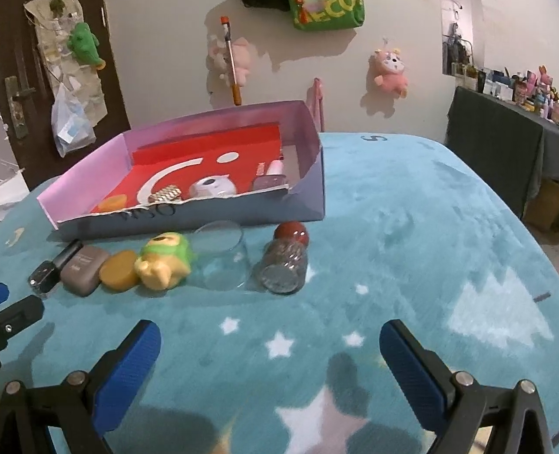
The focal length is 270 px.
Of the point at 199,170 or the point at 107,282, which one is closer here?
the point at 107,282

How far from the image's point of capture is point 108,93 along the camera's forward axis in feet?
3.492

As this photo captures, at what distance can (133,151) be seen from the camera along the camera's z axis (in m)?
0.400

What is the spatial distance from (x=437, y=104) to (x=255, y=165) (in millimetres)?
1341

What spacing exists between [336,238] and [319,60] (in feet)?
3.961

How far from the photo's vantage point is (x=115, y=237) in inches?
9.57

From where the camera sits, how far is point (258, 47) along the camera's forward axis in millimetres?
1054

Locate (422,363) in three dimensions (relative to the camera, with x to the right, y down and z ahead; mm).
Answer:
(48, 44, 71)

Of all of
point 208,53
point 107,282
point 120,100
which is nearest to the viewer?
point 107,282

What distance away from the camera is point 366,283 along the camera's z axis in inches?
6.61

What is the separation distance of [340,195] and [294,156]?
12.0 centimetres

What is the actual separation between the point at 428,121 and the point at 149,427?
1.580 metres

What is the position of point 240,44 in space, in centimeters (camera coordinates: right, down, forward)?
(-16.8, -85.0, 101.7)

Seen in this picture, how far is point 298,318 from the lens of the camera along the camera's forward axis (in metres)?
0.153

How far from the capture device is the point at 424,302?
0.148 m

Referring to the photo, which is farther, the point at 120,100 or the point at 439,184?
the point at 120,100

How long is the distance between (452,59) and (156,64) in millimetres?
1553

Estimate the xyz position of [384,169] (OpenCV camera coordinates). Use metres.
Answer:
(0.127, -0.071, 0.302)

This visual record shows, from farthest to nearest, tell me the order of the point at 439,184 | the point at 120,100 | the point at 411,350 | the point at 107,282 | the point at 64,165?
1. the point at 120,100
2. the point at 64,165
3. the point at 439,184
4. the point at 107,282
5. the point at 411,350

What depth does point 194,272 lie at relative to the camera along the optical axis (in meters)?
0.193

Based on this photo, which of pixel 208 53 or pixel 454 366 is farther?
pixel 208 53

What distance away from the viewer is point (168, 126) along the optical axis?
1.249 ft
